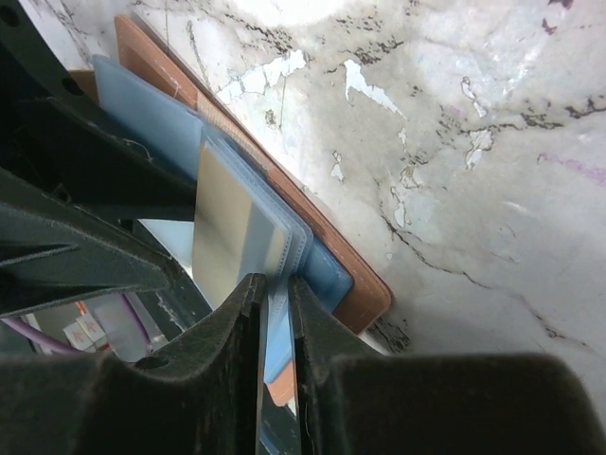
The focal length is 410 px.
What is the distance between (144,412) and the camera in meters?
0.041

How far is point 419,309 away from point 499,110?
59mm

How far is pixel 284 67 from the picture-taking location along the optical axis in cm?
11.9

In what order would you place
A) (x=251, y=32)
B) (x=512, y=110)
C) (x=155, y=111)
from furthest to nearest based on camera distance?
(x=155, y=111) > (x=251, y=32) > (x=512, y=110)

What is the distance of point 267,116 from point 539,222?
8.5 centimetres

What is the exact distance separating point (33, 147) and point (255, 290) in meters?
0.126

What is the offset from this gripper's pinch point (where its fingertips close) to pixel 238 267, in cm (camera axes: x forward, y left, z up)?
(1.5, 1.7, 0.4)

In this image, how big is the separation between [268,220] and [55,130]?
0.333 feet

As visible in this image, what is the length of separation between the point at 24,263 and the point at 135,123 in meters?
0.073

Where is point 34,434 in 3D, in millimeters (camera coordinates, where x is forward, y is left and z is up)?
(29, 20, -15)

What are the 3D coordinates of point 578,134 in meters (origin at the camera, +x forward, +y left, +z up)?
(0.072, -0.048, 0.016)

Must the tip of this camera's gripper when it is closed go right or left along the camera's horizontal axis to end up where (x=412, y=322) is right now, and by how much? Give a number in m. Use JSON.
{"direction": "right", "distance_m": 0.041}

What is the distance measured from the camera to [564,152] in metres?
0.074

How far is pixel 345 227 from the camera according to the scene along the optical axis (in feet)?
0.416

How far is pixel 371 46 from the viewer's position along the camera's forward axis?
0.312 feet

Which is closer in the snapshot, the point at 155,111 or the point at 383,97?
the point at 383,97

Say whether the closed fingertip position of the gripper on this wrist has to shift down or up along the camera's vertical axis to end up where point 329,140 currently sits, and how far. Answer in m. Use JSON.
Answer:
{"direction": "up", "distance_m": 0.044}

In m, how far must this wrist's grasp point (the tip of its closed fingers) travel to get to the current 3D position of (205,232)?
0.045

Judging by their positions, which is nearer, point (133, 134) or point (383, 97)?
point (383, 97)

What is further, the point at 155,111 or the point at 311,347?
the point at 155,111

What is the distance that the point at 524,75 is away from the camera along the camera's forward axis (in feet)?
0.244

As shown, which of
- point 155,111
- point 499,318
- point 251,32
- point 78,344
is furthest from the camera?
point 78,344

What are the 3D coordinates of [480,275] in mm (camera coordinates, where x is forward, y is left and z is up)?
(98, -42, -11)

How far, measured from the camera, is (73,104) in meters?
0.167

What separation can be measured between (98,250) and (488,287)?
0.423 feet

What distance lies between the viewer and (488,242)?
93 millimetres

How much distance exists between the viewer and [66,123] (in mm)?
164
